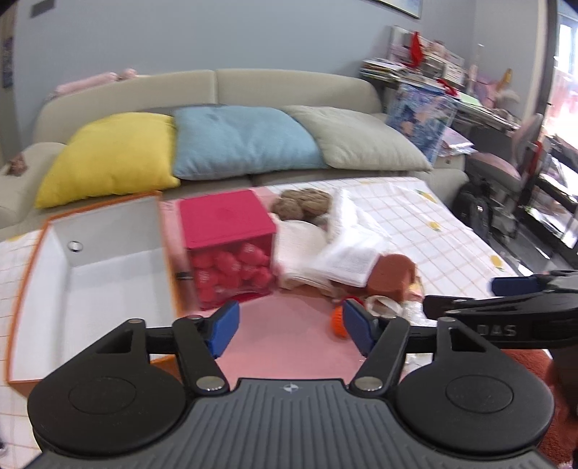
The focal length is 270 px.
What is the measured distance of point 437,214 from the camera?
64.9 cm

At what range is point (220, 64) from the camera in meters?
1.18

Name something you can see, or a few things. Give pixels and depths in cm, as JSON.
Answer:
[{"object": "sponge", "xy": [392, 271], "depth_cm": 33.5}, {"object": "open orange box", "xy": [87, 266], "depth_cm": 38.1}]

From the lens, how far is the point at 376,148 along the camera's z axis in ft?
2.52

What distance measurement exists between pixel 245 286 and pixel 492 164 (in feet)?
5.46

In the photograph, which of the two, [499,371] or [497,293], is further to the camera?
[497,293]

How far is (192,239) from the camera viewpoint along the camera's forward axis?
0.30m

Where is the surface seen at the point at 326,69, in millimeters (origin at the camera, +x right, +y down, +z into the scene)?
(220, -1056, 1399)

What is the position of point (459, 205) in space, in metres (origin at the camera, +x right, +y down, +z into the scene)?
(0.722, -0.151, 0.985)

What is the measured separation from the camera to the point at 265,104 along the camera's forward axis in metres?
1.20

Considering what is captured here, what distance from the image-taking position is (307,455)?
3.8 centimetres

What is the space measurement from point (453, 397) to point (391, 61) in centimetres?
187.8

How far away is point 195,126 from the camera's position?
2.220ft

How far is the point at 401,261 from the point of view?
13.49 inches

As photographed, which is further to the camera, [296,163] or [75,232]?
[296,163]

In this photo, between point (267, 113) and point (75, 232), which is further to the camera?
point (267, 113)

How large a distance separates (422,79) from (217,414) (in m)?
1.53

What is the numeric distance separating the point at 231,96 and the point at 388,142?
0.78 m
